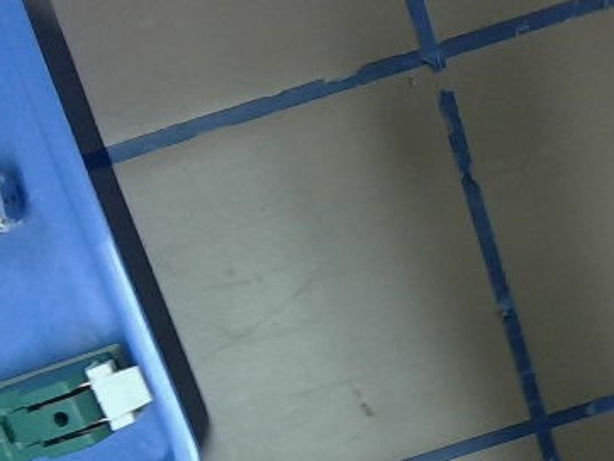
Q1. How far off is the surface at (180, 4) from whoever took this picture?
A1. 44.7 cm.

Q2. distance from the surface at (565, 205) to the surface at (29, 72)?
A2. 30.6 cm.

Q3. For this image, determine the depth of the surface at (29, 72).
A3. 42.7 cm.

